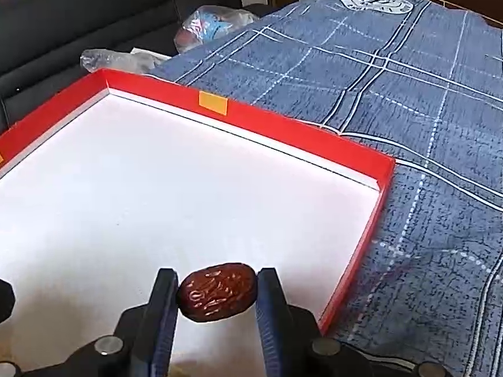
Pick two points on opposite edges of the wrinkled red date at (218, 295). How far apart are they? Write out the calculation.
Physical span ≈ 1.7 cm
Opposite edges: (211, 266), (224, 319)
Apparent span = √((224 − 211)² + (319 − 266)²) = 55 px
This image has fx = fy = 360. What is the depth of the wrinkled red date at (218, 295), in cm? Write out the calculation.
Distance = focal length × physical span / apparent span = 360 × 1.7 / 55 = 11.1 cm
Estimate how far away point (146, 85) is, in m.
0.27
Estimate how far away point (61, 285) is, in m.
0.17
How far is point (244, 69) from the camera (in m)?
0.32
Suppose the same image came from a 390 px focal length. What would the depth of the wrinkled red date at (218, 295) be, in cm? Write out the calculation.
Distance = focal length × physical span / apparent span = 390 × 1.7 / 55 = 12.1 cm
